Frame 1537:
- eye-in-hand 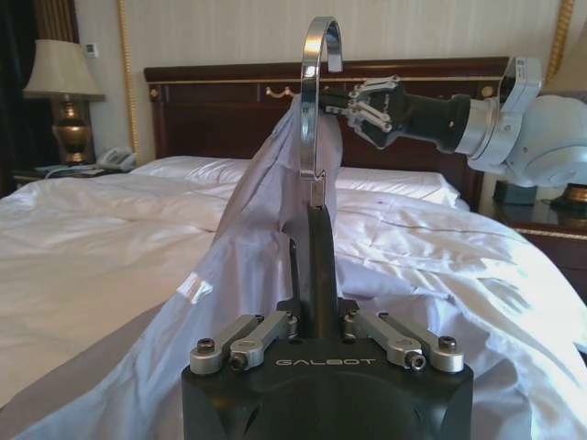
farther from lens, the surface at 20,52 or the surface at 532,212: The surface at 20,52.
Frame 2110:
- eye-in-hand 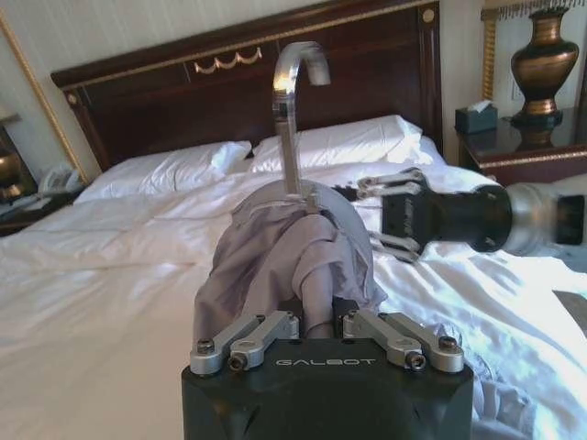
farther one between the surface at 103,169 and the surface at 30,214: The surface at 103,169.
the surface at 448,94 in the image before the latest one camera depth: 1.68 m.
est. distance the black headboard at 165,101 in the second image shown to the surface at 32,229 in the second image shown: 0.91 m.
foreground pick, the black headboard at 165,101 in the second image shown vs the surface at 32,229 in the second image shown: The surface at 32,229 in the second image shown.
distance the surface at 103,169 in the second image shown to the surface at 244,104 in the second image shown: 0.98 m.
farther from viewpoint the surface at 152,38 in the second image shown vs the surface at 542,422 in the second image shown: The surface at 152,38 in the second image shown.
